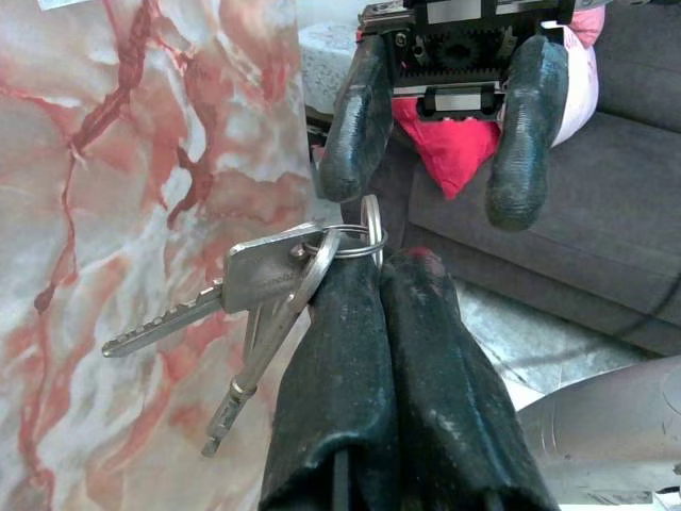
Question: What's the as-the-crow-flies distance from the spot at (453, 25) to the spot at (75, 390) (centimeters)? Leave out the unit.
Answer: 27.4

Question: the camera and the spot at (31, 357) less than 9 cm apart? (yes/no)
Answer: No.

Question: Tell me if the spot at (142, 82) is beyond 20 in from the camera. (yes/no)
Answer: No.

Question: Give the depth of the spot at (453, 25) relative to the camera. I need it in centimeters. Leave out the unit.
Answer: 15.5

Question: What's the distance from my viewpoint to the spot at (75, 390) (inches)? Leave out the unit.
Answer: 9.8

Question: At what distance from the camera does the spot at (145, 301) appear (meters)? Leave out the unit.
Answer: 0.284

